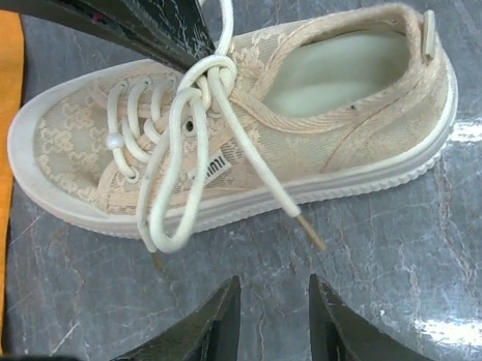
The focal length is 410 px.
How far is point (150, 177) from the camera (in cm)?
20.2
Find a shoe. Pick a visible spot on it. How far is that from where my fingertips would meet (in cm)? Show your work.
Where the fingertips would meet: pixel (274, 287), depth ≈ 14.9 cm
Shoe: pixel (353, 123), depth ≈ 16.3 cm
Forward = object depth - fingertip depth = 16.3 - 14.9 = 1.4 cm
Right of the fingertips ≈ 3.2 cm
Down from the fingertips ≈ -6.4 cm
Total distance = √(forward² + right² + down²) = √(1.4² + 3.2² + (-6.4)²) = 7.3 cm
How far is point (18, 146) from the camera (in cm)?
22.3
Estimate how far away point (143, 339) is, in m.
0.27
